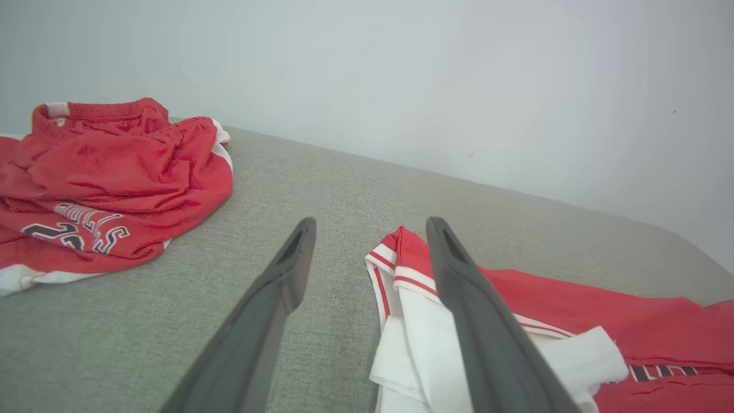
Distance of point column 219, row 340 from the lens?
~0.061 m
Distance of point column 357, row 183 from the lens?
~0.335 m
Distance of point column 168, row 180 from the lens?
~0.229 m
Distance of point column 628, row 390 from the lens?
~0.186 m
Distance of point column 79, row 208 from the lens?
~0.180 m
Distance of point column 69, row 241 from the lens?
~0.169 m
